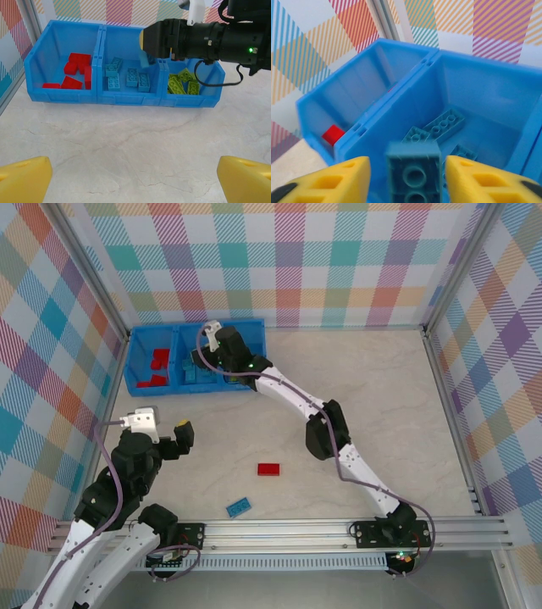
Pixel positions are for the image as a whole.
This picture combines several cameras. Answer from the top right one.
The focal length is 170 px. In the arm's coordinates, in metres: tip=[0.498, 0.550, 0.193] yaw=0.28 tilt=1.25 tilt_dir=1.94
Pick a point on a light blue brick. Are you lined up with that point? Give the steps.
Light blue brick: at (414, 175)
Spot straight below the gripper: (407, 164)
Error right in the image ~ 0.002 m
Error up in the image ~ -0.004 m
Image right, in the arm's axes = (cos(yaw), sin(yaw)) = (cos(0.28), sin(0.28)) = (0.961, 0.276)
Image up, in the arm's axes = (-sin(yaw), cos(yaw)) = (-0.276, 0.961)
Move = error right * image right + error up * image up = 0.002 * (0.961, 0.276) + (-0.004) * (-0.276, 0.961) = (0.003, -0.003) m
Goal = tip + move = (0.498, 0.550) + (0.003, -0.003) = (0.501, 0.547) m
Distance to move = sqrt(0.003**2 + (-0.003)**2) = 0.004 m
Lined up (within 0.02 m)? 0.004 < 0.02, so yes
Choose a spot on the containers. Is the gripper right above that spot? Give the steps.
Containers: at (377, 76)
Spot straight below the gripper: (407, 164)
Error right in the image ~ -0.094 m
Error up in the image ~ 0.258 m
Image right, in the arm's axes = (cos(yaw), sin(yaw)) = (cos(0.28), sin(0.28)) = (0.961, 0.276)
Image up, in the arm's axes = (-sin(yaw), cos(yaw)) = (-0.276, 0.961)
Move = error right * image right + error up * image up = -0.094 * (0.961, 0.276) + 0.258 * (-0.276, 0.961) = (-0.162, 0.222) m
Goal = tip + move = (0.498, 0.550) + (-0.162, 0.222) = (0.336, 0.772) m
Distance to move = sqrt((-0.162)**2 + 0.222**2) = 0.275 m
Lined up (within 0.02 m)? 0.275 >= 0.02, so no
